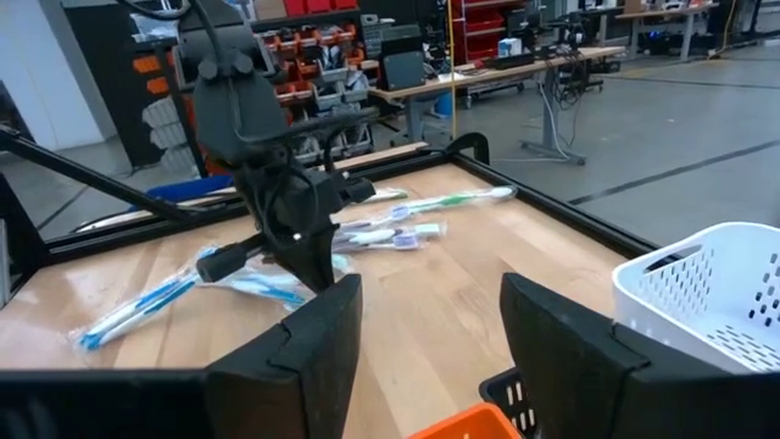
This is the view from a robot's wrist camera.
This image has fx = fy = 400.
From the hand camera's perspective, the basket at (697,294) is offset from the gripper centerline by 11.0 cm down.
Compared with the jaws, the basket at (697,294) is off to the right.
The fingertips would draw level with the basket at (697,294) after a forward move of 17.9 cm.
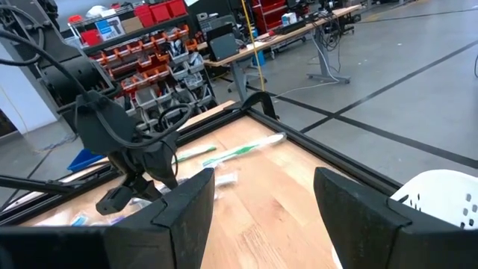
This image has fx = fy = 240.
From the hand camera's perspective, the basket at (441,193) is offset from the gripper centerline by 7.6 cm down.
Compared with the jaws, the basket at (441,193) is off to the right.
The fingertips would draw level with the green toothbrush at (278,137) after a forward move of 37.9 cm.
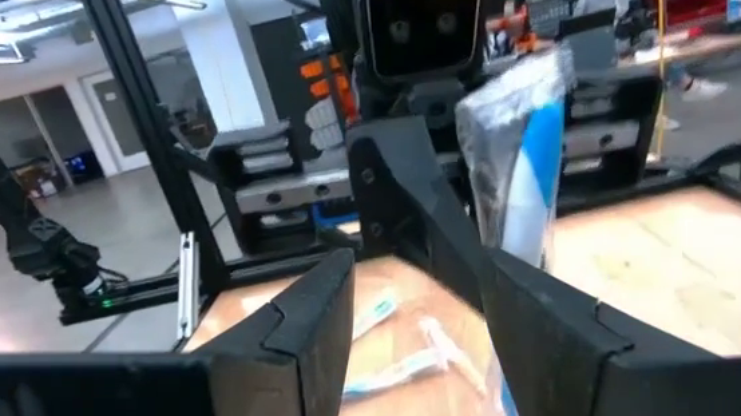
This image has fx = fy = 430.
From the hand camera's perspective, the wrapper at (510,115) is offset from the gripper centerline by 3.8 cm up.
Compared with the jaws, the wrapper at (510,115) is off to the right.
